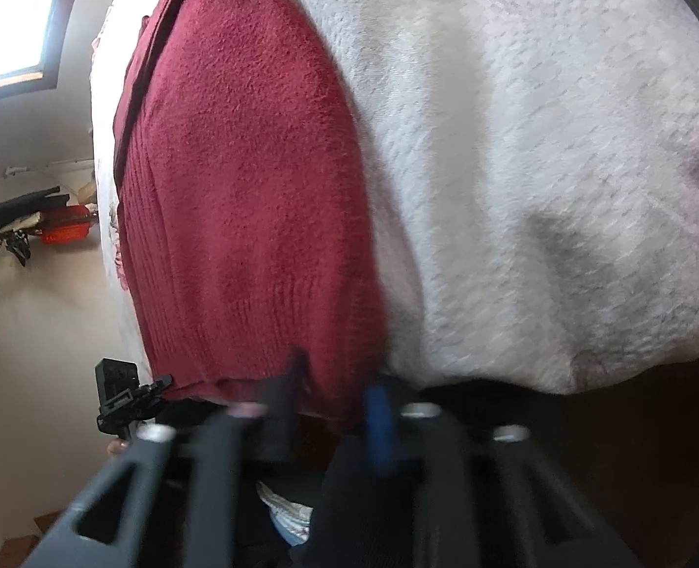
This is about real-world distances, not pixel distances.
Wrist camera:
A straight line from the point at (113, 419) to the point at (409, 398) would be 47 cm long.
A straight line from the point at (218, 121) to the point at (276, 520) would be 49 cm long.
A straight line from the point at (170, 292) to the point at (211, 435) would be 26 cm long.
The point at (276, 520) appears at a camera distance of 33 cm.
